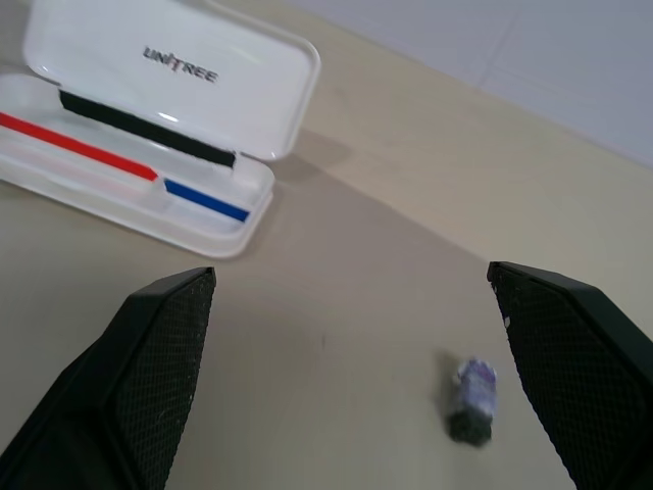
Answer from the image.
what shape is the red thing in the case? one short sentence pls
It's a long, thin straight strip.
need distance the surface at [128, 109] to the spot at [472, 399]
Just about 11.6 inches.
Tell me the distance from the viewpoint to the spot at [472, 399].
The spot at [472, 399] sits about 8.7 inches away.
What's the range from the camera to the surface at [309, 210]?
The depth is 11.8 inches.
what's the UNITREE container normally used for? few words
storing small items
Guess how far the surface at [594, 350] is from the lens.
2.6 inches or so.
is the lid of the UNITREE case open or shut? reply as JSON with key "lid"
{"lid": "open"}
